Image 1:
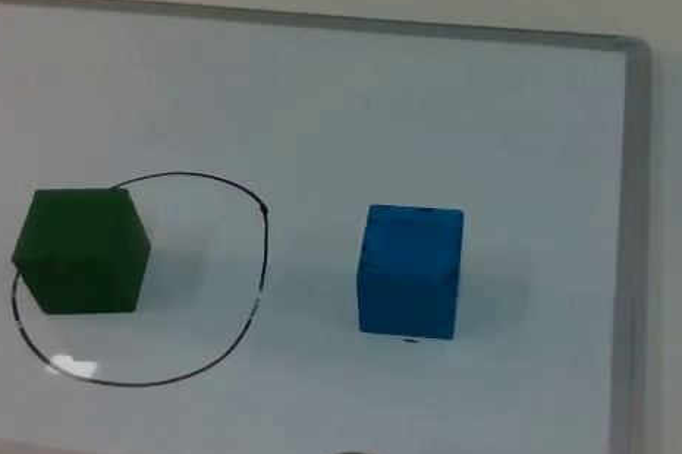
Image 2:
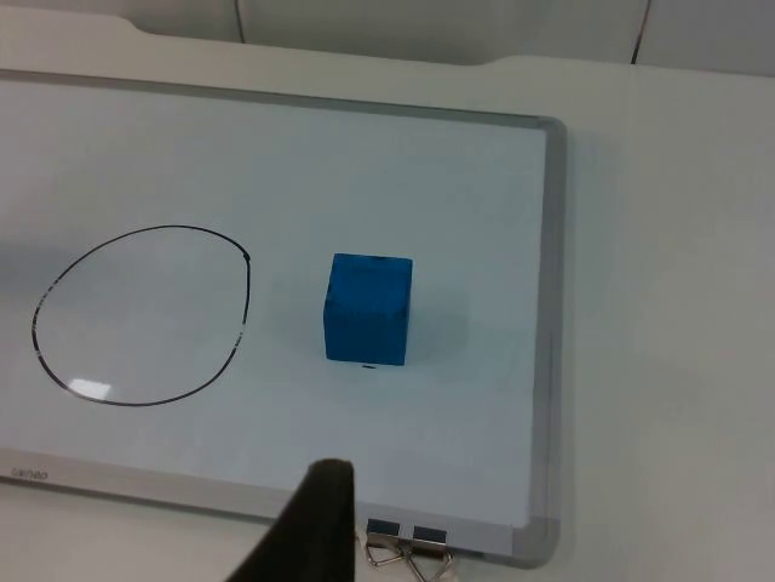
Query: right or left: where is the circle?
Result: left
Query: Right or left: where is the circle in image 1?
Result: left
